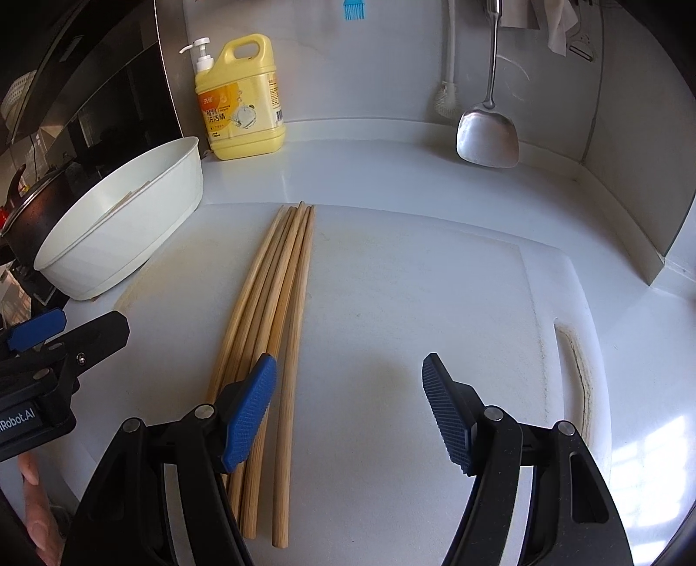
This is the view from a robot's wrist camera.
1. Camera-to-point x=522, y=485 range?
Approximately 3.4in.
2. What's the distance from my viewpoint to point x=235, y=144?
Its depth is about 14.5in.
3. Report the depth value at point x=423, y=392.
It's about 4.9in away.
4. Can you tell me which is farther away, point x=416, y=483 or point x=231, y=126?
That's point x=231, y=126.
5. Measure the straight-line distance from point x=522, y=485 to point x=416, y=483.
It's about 2.2in.
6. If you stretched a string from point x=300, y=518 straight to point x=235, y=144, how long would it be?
Somewhere around 19.1in.
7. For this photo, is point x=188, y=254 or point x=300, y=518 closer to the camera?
Going with point x=300, y=518.
